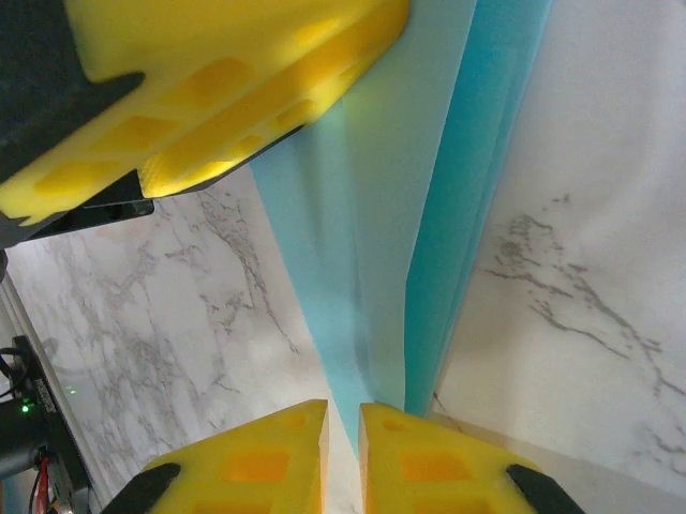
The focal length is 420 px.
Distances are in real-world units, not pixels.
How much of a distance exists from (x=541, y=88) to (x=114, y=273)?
0.208 m

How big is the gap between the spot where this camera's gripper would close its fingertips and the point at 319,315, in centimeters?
2.6

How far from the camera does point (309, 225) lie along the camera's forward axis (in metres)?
0.103

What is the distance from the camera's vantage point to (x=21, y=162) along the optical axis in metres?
0.042

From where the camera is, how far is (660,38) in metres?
0.053

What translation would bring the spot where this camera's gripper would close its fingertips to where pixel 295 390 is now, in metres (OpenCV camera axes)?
(-0.014, 0.000, 0.024)

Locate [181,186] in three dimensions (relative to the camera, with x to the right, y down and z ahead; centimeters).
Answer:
(-3.5, -1.6, 9.1)

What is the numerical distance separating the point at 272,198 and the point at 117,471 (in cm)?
23.6

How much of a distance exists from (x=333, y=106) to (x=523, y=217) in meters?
0.047

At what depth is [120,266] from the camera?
0.658 feet

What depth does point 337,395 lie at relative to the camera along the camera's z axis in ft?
0.344

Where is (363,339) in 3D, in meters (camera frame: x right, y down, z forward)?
(0.005, 0.018, 0.096)

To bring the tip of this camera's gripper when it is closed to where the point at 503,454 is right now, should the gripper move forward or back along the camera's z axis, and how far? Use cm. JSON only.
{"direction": "back", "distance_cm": 2.6}

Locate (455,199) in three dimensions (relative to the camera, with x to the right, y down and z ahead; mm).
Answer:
(20, -11, 75)

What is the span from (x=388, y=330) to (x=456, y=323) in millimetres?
16

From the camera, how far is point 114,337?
223 mm

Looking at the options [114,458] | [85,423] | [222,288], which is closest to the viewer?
[222,288]

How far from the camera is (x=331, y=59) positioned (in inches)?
2.69

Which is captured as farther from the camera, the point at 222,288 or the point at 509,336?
the point at 222,288

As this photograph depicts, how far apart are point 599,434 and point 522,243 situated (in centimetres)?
3.2

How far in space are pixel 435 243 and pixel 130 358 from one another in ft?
0.614

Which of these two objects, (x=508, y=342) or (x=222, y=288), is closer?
(x=508, y=342)

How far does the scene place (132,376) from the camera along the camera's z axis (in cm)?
21.1

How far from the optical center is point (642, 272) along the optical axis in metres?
0.058

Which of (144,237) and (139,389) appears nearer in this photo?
(144,237)

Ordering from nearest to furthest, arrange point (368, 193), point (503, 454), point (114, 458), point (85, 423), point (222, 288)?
1. point (503, 454)
2. point (368, 193)
3. point (222, 288)
4. point (114, 458)
5. point (85, 423)

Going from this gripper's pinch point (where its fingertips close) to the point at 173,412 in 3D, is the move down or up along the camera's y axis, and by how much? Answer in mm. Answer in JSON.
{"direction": "down", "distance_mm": 30}
